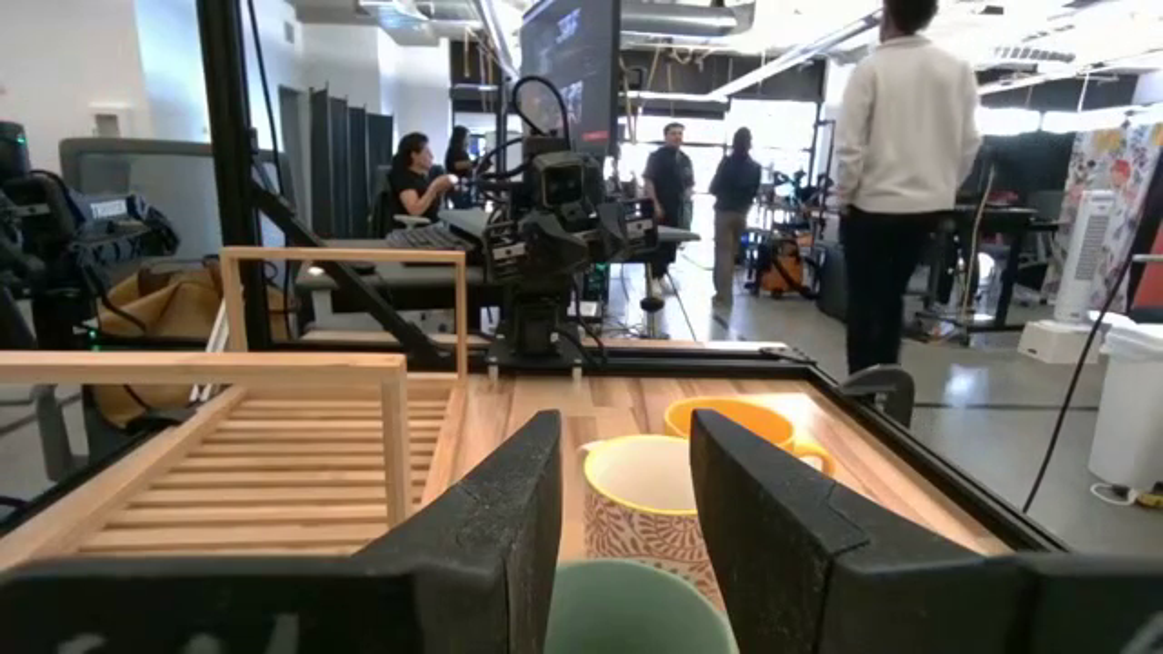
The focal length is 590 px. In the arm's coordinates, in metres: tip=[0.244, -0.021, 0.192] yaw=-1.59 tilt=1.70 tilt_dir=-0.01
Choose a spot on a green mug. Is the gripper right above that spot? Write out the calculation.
Green mug: pixel (627, 609)
Spot straight below the gripper: below the picture
Offset right in the picture ~ 0.019 m
Offset up in the picture ~ 0.117 m
Picture right, in the arm's axes = (cos(yaw), sin(yaw)) = (cos(-1.59), sin(-1.59)) = (-0.019, -1.000)
Picture up, in the arm's axes = (-sin(yaw), cos(yaw)) = (1.000, -0.019)
Move = offset right * picture right + offset up * picture up = 0.019 * (-0.019, -1.000) + 0.117 * (1.000, -0.019) = (0.117, -0.021) m
Target = tip + move = (0.244, -0.021) + (0.117, -0.021) = (0.361, -0.042) m
Length of the move = sqrt(0.117**2 + (-0.021)**2) = 0.119 m
Lined up (within 0.02 m)? 0.119 >= 0.02, so no
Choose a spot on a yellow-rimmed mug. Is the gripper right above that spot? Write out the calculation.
Yellow-rimmed mug: pixel (644, 529)
Spot straight below the gripper: below the picture
Offset right in the picture ~ 0.026 m
Offset up in the picture ~ 0.140 m
Picture right, in the arm's axes = (cos(yaw), sin(yaw)) = (cos(-1.59), sin(-1.59)) = (-0.019, -1.000)
Picture up, in the arm's axes = (-sin(yaw), cos(yaw)) = (1.000, -0.019)
Move = offset right * picture right + offset up * picture up = 0.026 * (-0.019, -1.000) + 0.140 * (1.000, -0.019) = (0.140, -0.029) m
Target = tip + move = (0.244, -0.021) + (0.140, -0.029) = (0.384, -0.050) m
Length of the move = sqrt(0.140**2 + (-0.029)**2) = 0.143 m
Lined up (within 0.02 m)? 0.143 >= 0.02, so no
